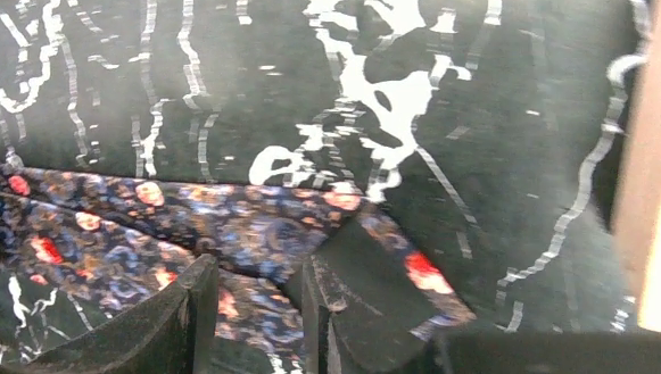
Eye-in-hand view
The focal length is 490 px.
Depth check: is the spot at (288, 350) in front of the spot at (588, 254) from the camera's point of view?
no

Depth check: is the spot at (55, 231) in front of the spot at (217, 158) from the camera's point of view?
no

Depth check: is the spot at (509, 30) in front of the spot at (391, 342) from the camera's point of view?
no

